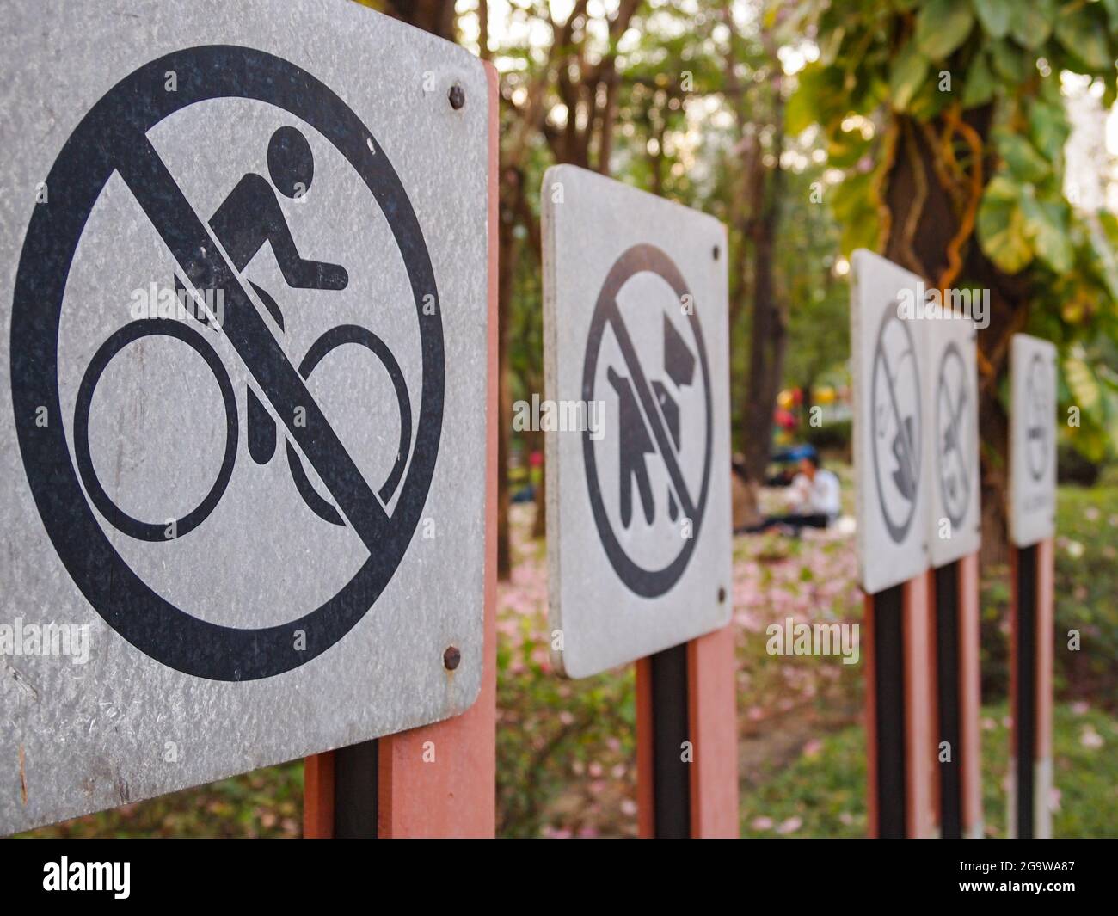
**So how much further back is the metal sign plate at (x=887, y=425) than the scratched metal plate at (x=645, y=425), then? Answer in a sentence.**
My estimate is 62 centimetres.

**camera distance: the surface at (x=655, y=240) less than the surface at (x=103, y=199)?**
No

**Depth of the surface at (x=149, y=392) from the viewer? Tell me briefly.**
Somewhere near 105 centimetres.

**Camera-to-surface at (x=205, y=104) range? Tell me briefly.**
108 centimetres, roughly.

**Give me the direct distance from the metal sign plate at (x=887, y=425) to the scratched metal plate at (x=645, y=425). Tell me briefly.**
Roughly 72 centimetres in a straight line.

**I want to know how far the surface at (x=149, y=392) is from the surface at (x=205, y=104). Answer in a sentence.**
I'd say 21 centimetres.

